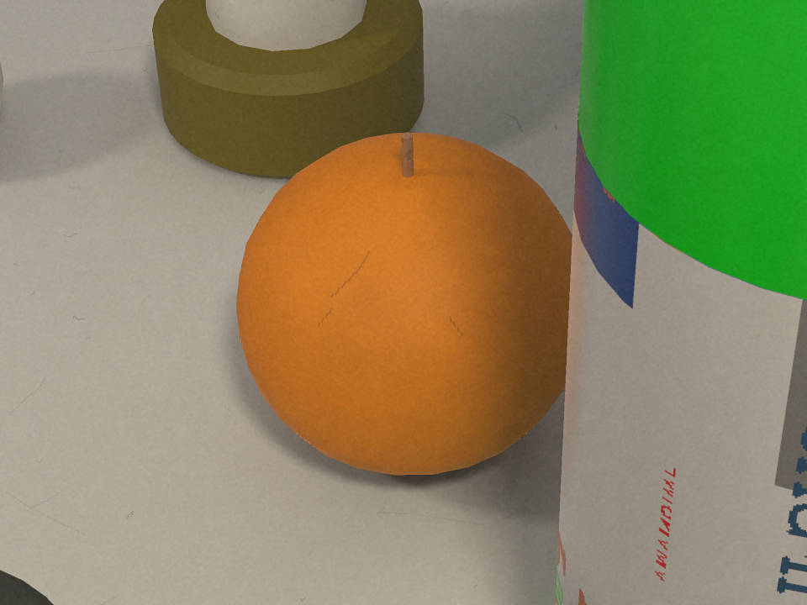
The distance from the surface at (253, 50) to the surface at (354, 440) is 15.2 cm.
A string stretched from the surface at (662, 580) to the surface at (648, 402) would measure 3.5 cm.
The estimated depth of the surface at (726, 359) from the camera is 26.0 cm.
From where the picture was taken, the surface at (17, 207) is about 52.3 cm away.
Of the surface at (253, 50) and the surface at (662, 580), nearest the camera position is the surface at (662, 580).
